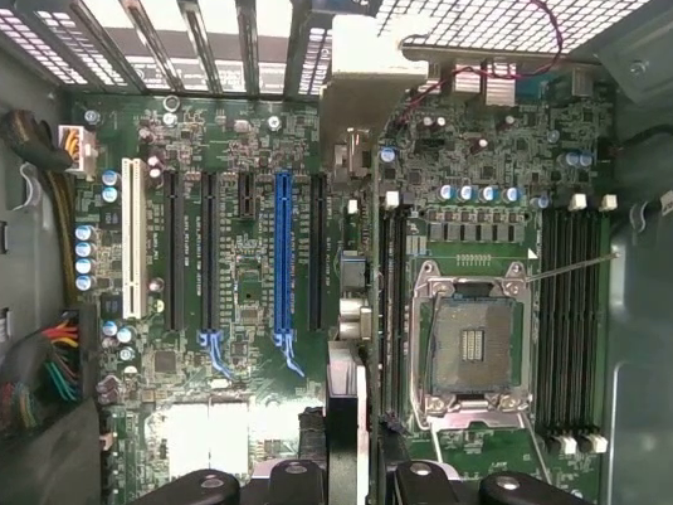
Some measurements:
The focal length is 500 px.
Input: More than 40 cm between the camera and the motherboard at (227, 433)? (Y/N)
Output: N
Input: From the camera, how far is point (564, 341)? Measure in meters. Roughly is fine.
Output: Point (564, 341) sits 0.31 m from the camera.
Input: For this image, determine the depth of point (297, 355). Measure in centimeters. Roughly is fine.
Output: Looking through the camera, point (297, 355) is about 29 cm away.
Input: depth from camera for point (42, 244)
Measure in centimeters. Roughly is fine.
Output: From the lens, point (42, 244) is about 25 cm away.
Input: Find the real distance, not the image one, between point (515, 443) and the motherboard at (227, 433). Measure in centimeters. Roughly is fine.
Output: Measured point to point, point (515, 443) and the motherboard at (227, 433) are 18 cm apart.
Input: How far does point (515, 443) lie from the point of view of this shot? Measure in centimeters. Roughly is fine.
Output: Measured from the camera, point (515, 443) is 31 cm away.
